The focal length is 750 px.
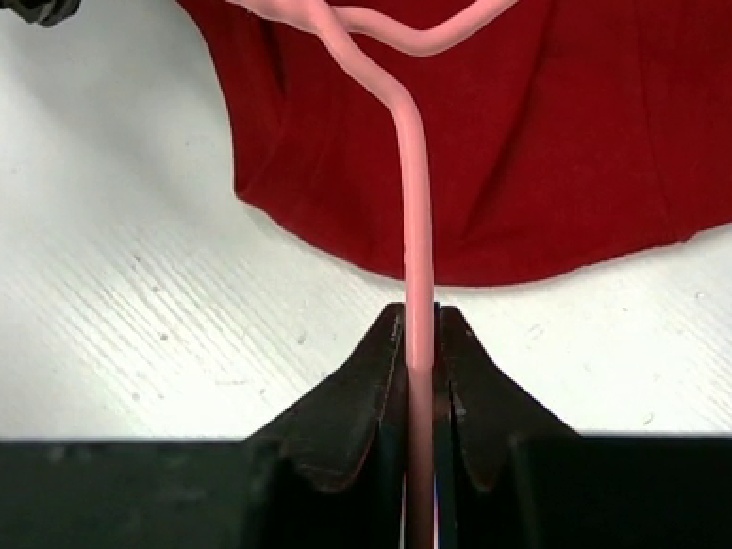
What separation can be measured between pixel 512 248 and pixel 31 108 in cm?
22.5

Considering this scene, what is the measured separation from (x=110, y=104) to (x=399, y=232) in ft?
0.48

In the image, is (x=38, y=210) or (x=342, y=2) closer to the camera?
(x=342, y=2)

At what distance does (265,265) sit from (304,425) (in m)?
0.23

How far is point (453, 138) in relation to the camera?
290 mm

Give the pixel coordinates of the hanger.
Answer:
(412, 170)

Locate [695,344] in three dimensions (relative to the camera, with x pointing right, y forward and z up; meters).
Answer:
(0.126, 0.278, -0.027)

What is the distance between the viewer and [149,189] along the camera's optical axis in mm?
328

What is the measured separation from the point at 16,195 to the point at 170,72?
0.09 meters

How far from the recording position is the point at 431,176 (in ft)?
0.95

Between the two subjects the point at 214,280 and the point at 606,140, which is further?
the point at 214,280

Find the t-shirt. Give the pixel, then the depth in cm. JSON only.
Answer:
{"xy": [578, 31], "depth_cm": 28.3}

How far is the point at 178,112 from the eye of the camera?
1.070 feet

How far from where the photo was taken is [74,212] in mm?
335

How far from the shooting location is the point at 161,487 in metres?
0.04

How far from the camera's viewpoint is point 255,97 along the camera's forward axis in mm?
311

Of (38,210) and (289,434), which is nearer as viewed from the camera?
(289,434)

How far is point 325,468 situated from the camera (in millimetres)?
71

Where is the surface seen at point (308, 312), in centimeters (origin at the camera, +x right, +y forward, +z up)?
(-2.3, 31.1, -1.5)
